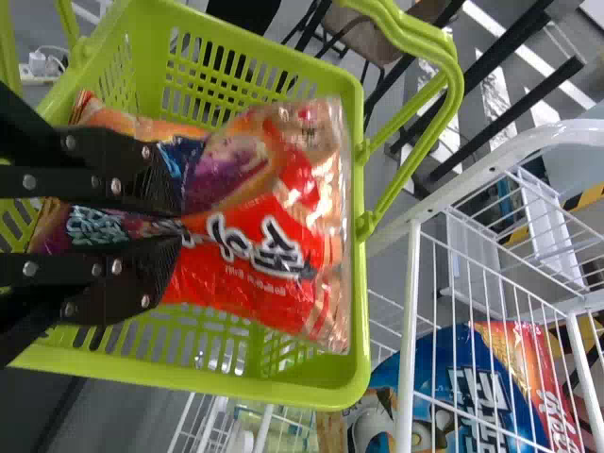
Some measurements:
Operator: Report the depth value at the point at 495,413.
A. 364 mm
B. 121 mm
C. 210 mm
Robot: A
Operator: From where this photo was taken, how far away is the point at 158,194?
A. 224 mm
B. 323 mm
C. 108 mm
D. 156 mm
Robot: D
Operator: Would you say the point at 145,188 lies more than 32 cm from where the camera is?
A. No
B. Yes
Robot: A
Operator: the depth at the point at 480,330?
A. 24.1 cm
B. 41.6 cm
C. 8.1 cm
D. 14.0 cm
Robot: B
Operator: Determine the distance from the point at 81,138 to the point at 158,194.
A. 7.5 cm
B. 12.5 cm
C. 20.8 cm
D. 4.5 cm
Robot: D
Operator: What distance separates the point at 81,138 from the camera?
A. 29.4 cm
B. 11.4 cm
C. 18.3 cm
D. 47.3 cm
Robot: B
